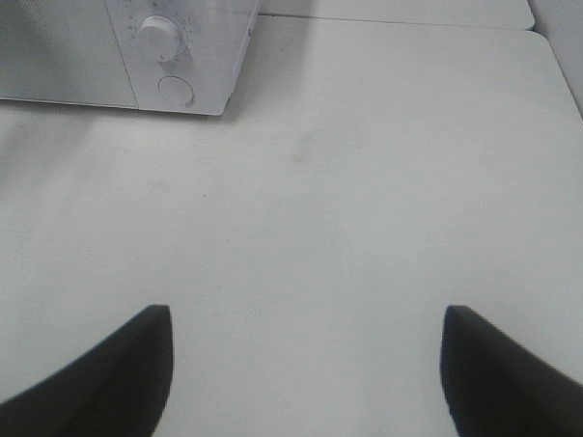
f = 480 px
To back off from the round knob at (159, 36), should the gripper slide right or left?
right
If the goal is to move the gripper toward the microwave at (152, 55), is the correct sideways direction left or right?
left
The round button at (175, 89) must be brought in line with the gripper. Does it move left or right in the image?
right
